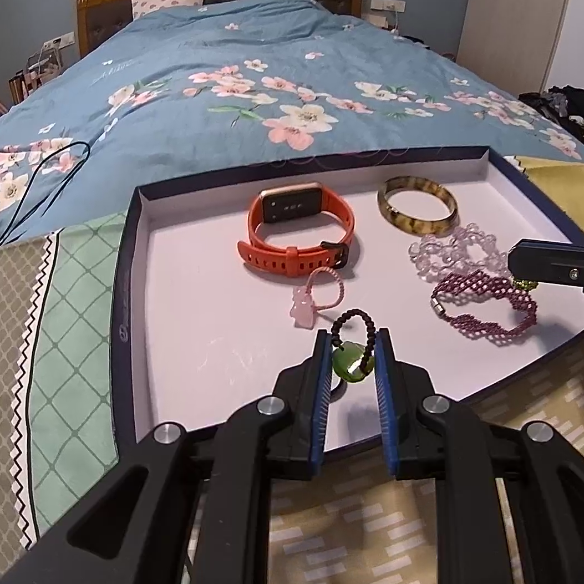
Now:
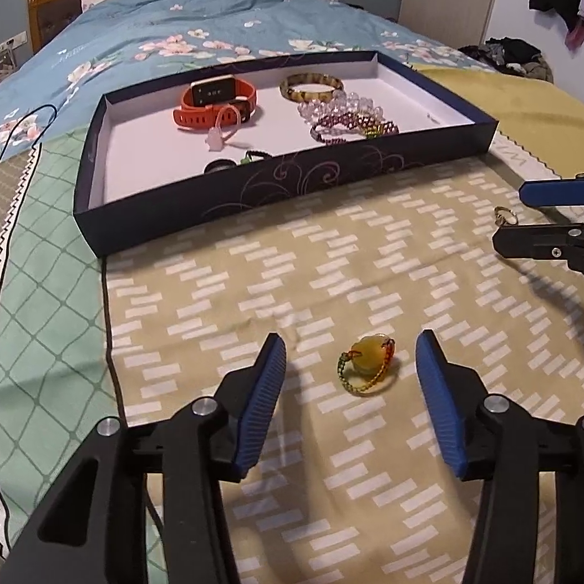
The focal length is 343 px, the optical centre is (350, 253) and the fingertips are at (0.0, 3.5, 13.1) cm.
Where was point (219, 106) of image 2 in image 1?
[306, 247]
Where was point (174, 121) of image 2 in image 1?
[240, 255]
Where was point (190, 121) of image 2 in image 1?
[263, 263]
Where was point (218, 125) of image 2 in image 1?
[307, 287]
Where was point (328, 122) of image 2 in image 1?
[453, 287]
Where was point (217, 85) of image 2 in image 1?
[297, 197]
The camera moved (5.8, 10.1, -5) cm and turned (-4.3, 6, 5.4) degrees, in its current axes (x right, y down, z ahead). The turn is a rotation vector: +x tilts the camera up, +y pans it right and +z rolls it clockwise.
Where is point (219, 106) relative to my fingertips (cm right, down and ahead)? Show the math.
Match in image 1: (306, 247)
Lens distortion: too large to triangulate
Estimated depth: about 23.1 cm
Right of the camera: about -10.0 cm
Down from the camera: about -11.2 cm
From the fingertips = (right, down, depth) - fingertips = (-10.0, -11.2, 23.1) - (0.0, 3.5, 13.1) = (-10.0, -14.7, 10.0) cm
Between the fingers? no
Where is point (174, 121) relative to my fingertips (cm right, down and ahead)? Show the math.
Match in image 1: (240, 255)
Lens distortion: too large to triangulate
Estimated depth: about 23.4 cm
Right of the camera: about -14.1 cm
Down from the camera: about -10.6 cm
From the fingertips = (right, down, depth) - fingertips = (-14.1, -10.6, 23.4) - (0.0, 3.5, 13.1) = (-14.1, -14.1, 10.3) cm
Between the fingers? no
